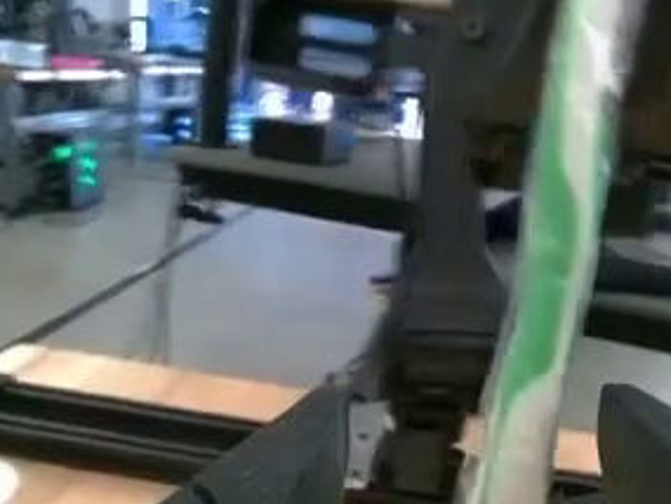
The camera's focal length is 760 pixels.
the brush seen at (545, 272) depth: 0.10 m.
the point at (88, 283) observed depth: 3.54 m.
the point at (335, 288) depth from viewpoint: 3.81 m.
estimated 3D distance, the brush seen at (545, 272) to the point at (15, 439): 0.52 m.
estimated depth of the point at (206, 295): 3.51 m.
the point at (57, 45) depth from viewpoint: 4.98 m.
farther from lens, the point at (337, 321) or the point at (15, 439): The point at (337, 321).
